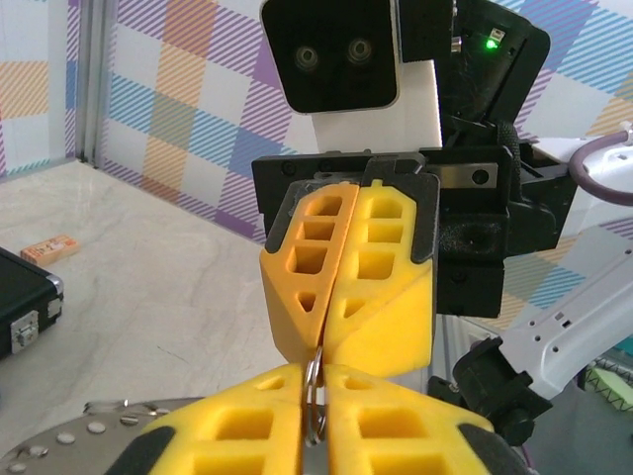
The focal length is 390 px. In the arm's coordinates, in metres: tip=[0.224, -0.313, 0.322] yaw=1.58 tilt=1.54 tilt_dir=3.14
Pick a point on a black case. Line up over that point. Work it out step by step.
Black case: at (32, 292)
Spot straight below the gripper: (314, 385)
Gap right in the image ~ -0.211 m
Gap up in the image ~ 0.243 m
Image right, in the arm's axes = (cos(yaw), sin(yaw)) = (cos(1.58), sin(1.58)) = (-0.009, 1.000)
Image up, in the arm's axes = (-sin(yaw), cos(yaw)) = (-1.000, -0.009)
Move = gap right * image right + gap up * image up = -0.211 * (-0.009, 1.000) + 0.243 * (-1.000, -0.009) = (-0.241, -0.213) m
New position = tip + move = (0.224, -0.313) + (-0.241, -0.213) = (-0.017, -0.526) m
Distance to move = sqrt((-0.241)**2 + (-0.213)**2) = 0.322 m
Lined up already (within 0.02 m)? 0.322 >= 0.02, so no
